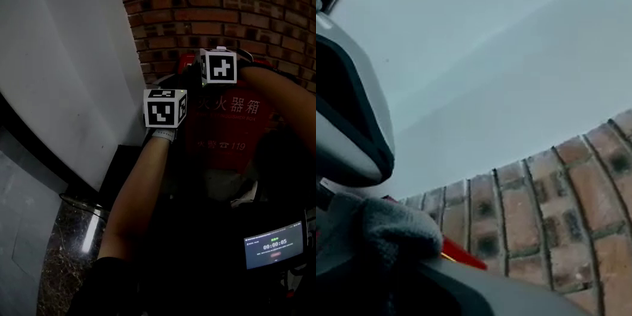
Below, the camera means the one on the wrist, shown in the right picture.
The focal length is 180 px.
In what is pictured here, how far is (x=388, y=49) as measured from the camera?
0.367 metres

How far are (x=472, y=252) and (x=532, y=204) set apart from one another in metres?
0.124

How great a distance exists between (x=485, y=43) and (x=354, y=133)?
0.385m

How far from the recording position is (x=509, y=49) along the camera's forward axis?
1.158 feet

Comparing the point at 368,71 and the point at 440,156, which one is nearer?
the point at 368,71

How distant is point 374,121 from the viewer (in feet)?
0.266

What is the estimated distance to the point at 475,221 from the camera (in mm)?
335

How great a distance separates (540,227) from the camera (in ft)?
0.925

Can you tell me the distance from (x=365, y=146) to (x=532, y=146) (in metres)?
0.338

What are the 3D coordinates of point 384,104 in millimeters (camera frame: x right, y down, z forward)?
(-48, -32, 93)

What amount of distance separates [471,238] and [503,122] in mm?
208

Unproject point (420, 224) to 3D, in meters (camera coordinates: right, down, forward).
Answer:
(-0.029, 0.039, 0.100)

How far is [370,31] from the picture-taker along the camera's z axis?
12.98 inches

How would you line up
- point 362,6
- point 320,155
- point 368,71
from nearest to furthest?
point 320,155, point 368,71, point 362,6

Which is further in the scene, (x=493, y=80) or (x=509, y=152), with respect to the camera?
(x=509, y=152)

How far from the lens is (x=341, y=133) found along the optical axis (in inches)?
2.44

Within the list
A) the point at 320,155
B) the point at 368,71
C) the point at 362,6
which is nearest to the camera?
the point at 320,155

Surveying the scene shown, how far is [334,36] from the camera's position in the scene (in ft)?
0.236

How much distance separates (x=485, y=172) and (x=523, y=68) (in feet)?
0.696

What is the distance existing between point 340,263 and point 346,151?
0.056 meters

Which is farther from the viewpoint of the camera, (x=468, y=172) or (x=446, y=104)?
(x=468, y=172)

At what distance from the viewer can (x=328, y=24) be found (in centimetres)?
7.0

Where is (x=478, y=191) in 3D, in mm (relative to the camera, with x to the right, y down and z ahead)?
(10, 68, 381)
